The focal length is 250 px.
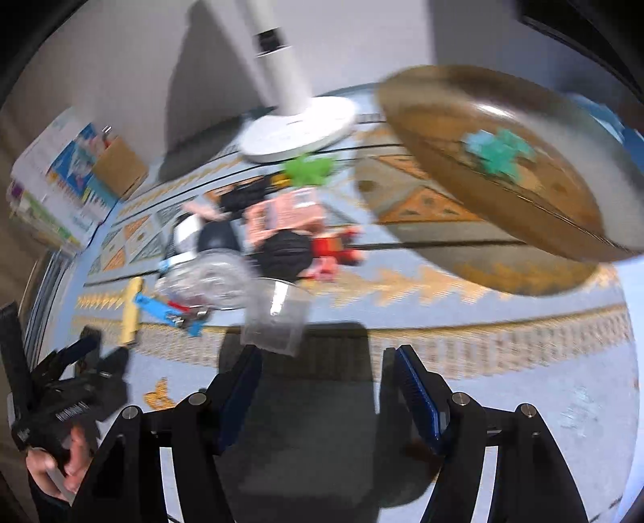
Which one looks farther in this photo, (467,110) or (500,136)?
(467,110)

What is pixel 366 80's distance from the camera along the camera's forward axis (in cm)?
27.3

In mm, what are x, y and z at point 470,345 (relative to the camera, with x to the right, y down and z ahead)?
(82, 34, 120)

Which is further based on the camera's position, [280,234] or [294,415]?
[280,234]

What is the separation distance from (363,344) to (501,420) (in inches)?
3.45

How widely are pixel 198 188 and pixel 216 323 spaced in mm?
206

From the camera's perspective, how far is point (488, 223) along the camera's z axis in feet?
0.494

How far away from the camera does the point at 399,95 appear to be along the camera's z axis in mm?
171

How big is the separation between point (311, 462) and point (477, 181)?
16.3 cm

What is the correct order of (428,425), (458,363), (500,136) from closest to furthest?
(428,425)
(458,363)
(500,136)

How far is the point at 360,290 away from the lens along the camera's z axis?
15.4 cm

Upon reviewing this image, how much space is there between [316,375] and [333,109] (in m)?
0.295

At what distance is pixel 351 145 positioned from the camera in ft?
0.756

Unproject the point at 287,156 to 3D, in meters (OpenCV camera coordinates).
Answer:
(-0.039, -0.135, 0.235)

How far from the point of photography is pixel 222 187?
256 mm

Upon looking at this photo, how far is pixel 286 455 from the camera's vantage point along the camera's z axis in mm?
117

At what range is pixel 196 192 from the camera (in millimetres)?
272

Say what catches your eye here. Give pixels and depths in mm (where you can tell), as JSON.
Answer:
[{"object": "brown ribbed bowl", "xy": [564, 224]}, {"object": "clear plastic cup", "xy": [278, 318]}, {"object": "black-haired red doll", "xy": [305, 250], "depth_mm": 151}, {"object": "green toy", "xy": [310, 169], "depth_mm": 204}, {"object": "clear round case", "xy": [209, 281]}, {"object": "pink box", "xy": [285, 218], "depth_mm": 173}]
